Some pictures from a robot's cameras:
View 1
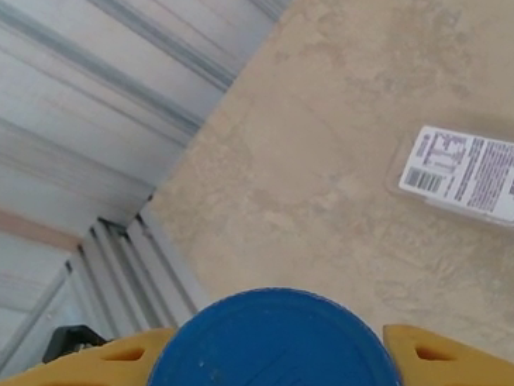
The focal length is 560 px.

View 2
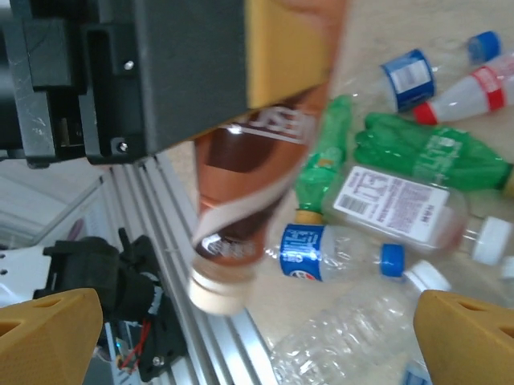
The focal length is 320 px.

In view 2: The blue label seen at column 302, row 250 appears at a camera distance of 30.7 centimeters.
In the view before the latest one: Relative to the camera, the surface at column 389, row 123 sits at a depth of 49.0 centimeters.
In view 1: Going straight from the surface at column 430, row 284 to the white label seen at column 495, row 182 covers 9.6 centimeters.
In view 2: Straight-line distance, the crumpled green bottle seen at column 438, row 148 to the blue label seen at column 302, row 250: 16.3 centimeters.
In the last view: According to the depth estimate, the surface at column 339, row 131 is 36.0 centimeters from the camera.
